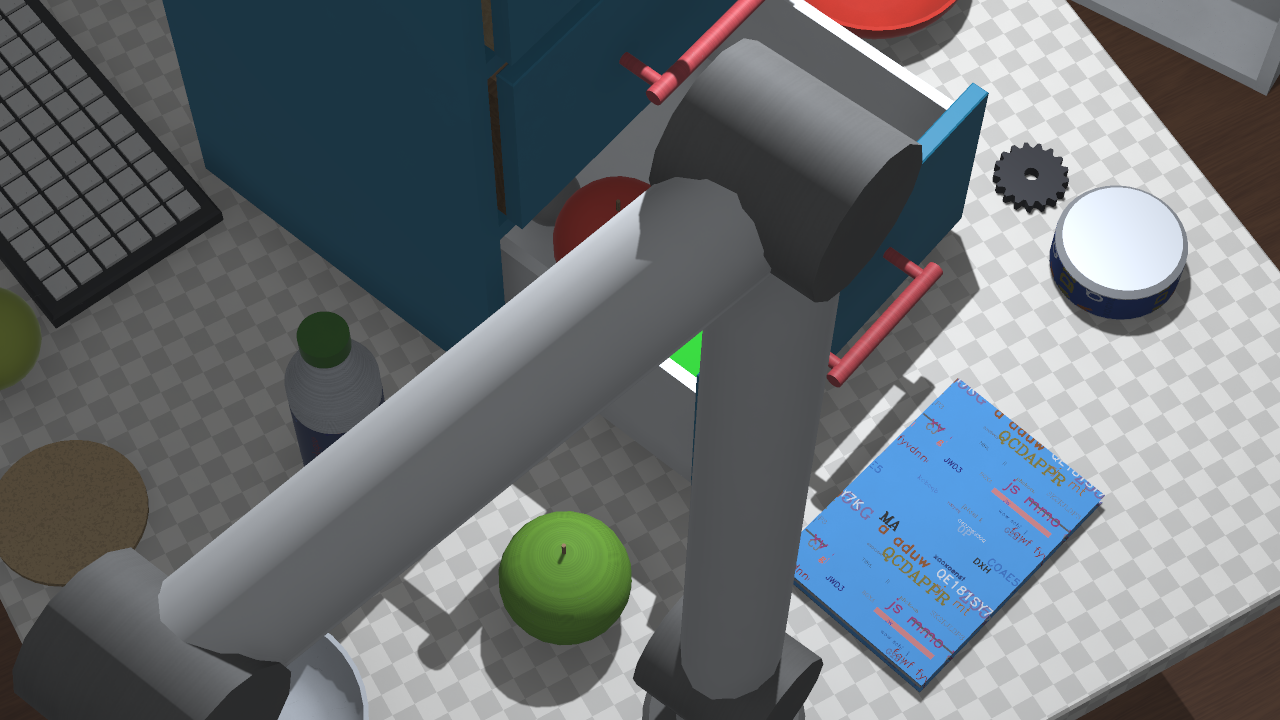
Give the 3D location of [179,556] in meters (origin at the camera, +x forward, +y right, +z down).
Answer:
(1.604, -0.282, 0.120)

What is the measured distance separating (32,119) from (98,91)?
1.85 inches

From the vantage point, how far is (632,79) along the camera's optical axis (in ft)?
4.938

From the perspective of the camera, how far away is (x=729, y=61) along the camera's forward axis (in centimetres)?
99.6

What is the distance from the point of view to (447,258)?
155.6cm

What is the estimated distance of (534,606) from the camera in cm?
152.6

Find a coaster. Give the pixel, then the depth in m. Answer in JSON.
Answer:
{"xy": [69, 509], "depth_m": 1.614}

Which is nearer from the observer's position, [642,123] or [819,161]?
[819,161]

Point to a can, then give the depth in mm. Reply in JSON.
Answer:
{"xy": [1118, 252], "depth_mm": 1670}

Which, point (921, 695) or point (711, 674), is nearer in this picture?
point (711, 674)

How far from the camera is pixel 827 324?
1.086 meters

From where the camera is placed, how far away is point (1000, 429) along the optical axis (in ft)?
5.369

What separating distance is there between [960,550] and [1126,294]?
0.665 ft

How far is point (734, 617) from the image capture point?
4.349ft

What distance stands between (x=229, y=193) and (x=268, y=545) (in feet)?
2.528

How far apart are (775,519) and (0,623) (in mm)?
1476

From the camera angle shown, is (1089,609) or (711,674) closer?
(711,674)

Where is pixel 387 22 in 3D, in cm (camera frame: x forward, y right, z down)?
(137.4, -13.2, -17.7)

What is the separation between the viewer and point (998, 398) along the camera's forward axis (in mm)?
1659
